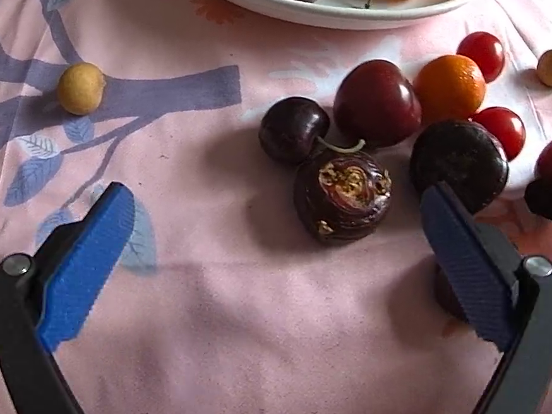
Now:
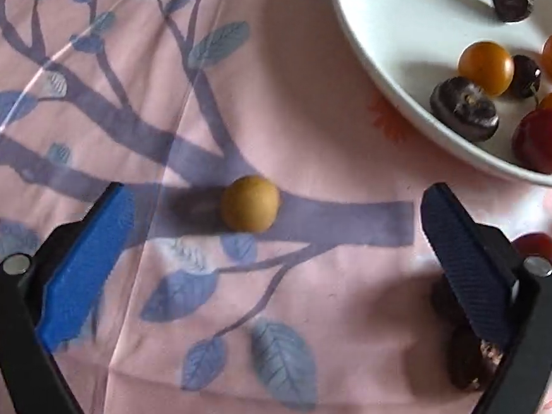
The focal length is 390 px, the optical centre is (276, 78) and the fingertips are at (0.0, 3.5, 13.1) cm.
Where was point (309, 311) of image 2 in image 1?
[142, 174]
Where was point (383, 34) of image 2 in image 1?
out of view
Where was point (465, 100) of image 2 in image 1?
out of view
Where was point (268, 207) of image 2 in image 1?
[89, 86]
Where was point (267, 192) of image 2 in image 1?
[87, 71]
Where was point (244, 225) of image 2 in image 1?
[78, 109]
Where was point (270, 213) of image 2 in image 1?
[92, 92]
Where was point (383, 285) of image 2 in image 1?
[212, 141]
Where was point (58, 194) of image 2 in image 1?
out of view
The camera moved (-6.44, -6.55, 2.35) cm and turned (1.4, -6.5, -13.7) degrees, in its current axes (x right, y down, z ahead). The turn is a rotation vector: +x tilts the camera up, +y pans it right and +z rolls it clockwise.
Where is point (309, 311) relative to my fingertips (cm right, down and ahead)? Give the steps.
Match in image 1: (142, 174)
Lens distortion: too large to triangulate
Depth ≈ 14.3 cm
Right of the camera ≈ 1.4 cm
Down from the camera ≈ 9.8 cm
Offset = (right, down, depth) - fingertips = (1.4, 9.8, 14.3) - (0.0, 3.5, 13.1) = (1.4, 6.3, 1.2) cm
Between the fingers? no
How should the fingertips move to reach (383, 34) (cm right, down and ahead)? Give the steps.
Match in image 1: out of view, so can't triangulate
Depth ≈ 25.5 cm
Right of the camera ≈ 7.2 cm
Down from the camera ≈ -3.0 cm
Offset = (right, down, depth) - fingertips = (7.2, -3.0, 25.5) - (0.0, 3.5, 13.1) = (7.2, -6.5, 12.4) cm
Between the fingers? no
